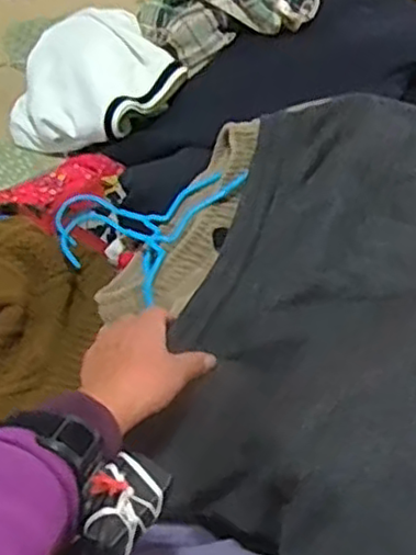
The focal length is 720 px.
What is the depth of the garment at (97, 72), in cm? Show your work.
Opposite edges: (24, 79), (185, 79)
Actual size ≈ 21.6 cm
Size in pixels = 185 - 24 = 161 px
Depth = focal length · actual size / size in pixels = 720 · 21.6 / 161 = 96.6 cm
